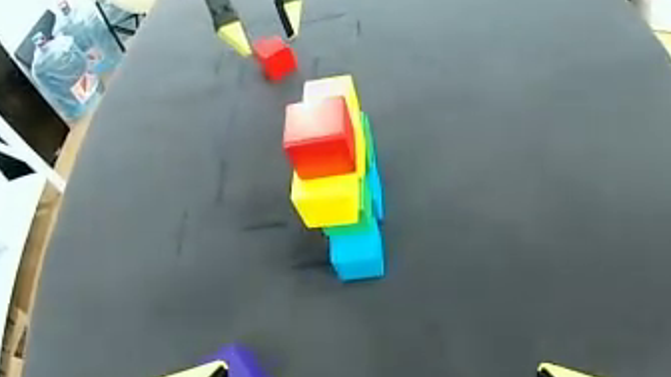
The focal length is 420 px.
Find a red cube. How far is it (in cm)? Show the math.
Pixel: (318, 142)
Edge pixels: (313, 103), (325, 176)
Size in the image = √((325 - 313)² + (176 - 103)²) = 74 px
Physical size ≈ 3.8 cm
Depth = focal length · physical size / size in the image = 420 · 3.8 / 74 = 21.6 cm
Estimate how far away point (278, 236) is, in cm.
31.0
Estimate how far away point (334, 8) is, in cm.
45.8
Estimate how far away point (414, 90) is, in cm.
36.7
